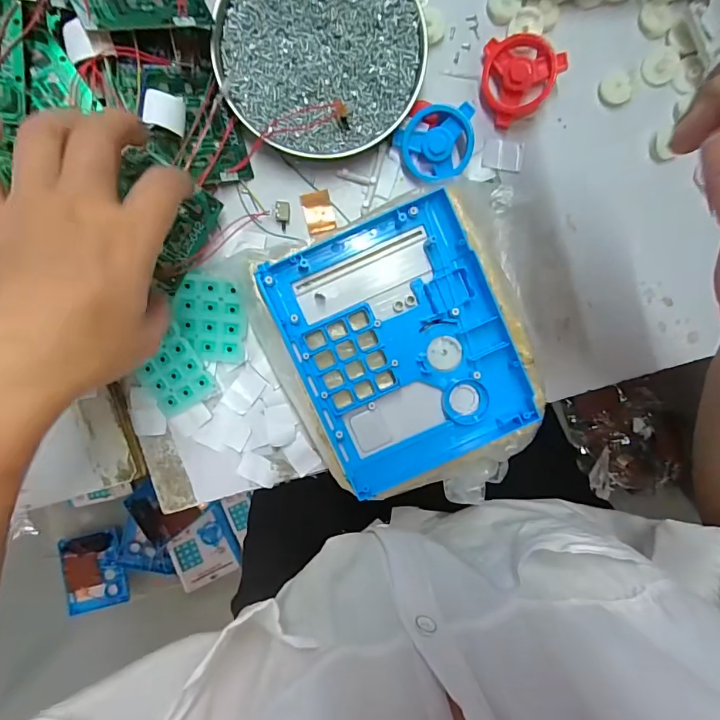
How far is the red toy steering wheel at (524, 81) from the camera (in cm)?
31.4
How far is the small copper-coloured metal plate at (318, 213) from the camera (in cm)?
32.4
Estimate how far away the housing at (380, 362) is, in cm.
29.9
